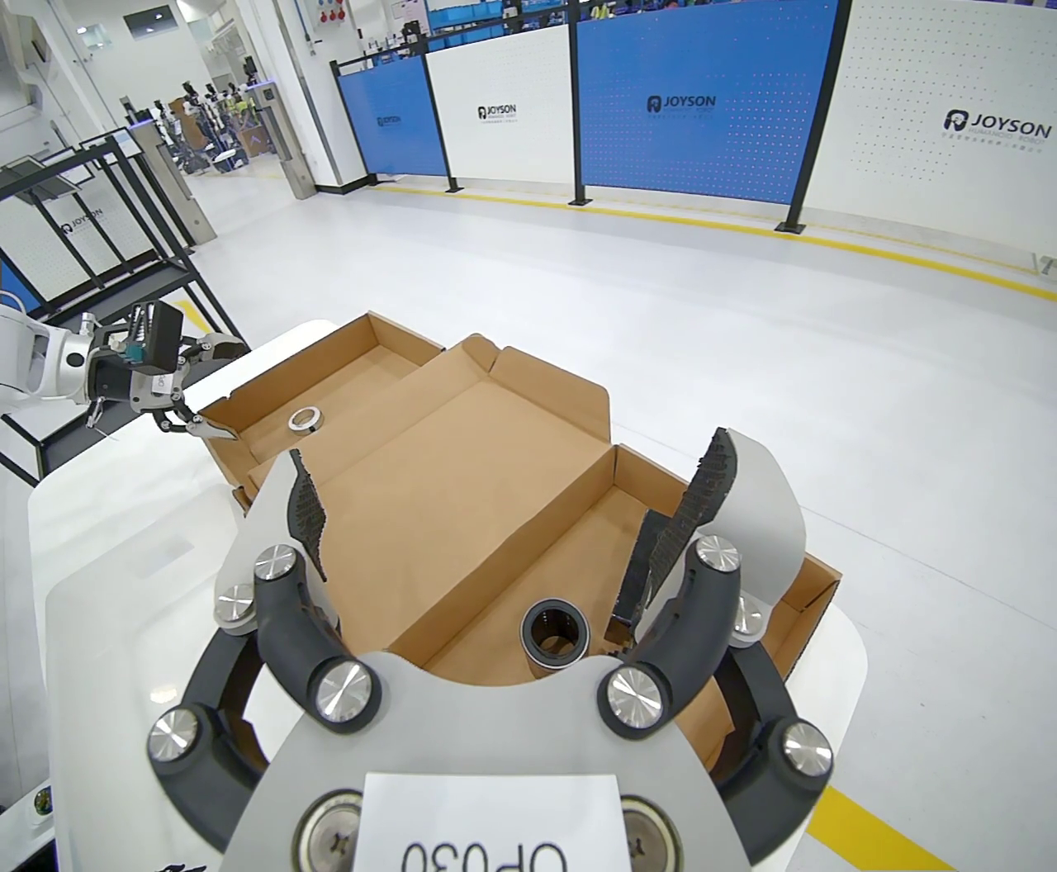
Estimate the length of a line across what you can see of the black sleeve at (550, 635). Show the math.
Actual size ~ 4.9 cm
Edge pixels: (524, 648), (585, 618)
Apparent size = sqrt((585 - 524)**2 + (648 - 618)**2) = 68 px
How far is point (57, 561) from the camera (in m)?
0.514
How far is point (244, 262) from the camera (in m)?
3.249
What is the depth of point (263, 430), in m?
0.606
